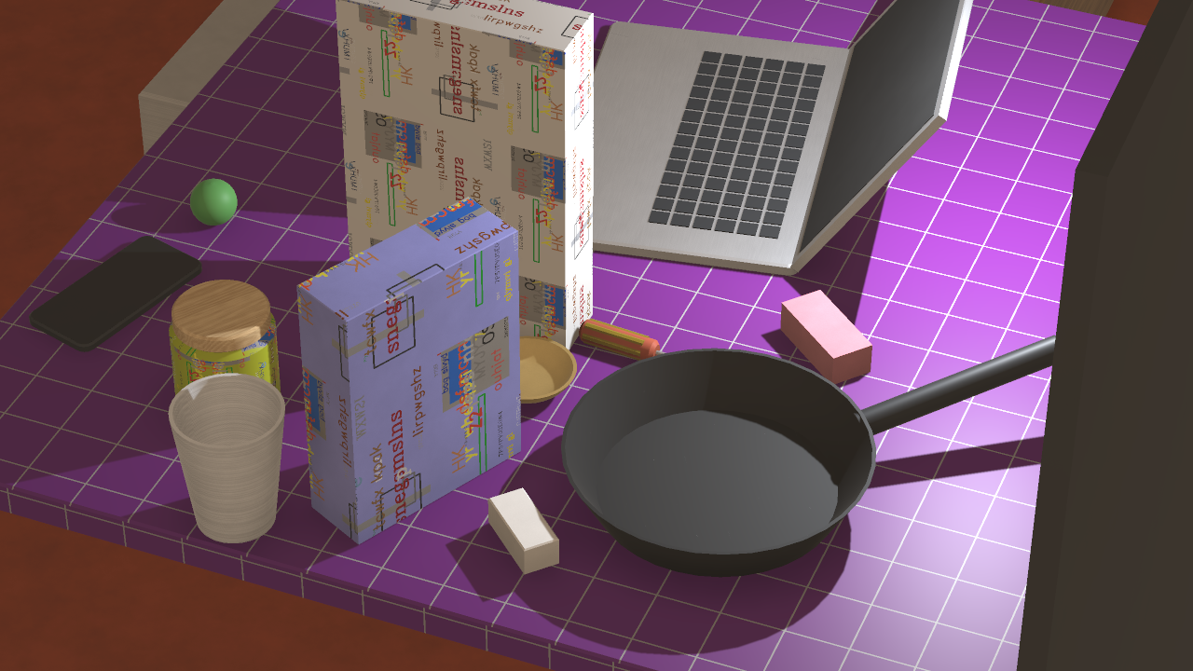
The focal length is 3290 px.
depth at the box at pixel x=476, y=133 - 2.55 m
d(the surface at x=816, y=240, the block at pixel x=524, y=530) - 0.41 m
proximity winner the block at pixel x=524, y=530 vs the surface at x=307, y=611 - The block at pixel x=524, y=530
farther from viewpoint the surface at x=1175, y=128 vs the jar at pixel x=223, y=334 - The jar at pixel x=223, y=334
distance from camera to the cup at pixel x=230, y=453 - 2.41 m
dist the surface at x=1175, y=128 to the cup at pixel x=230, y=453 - 0.73 m
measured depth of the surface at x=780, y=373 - 2.58 m
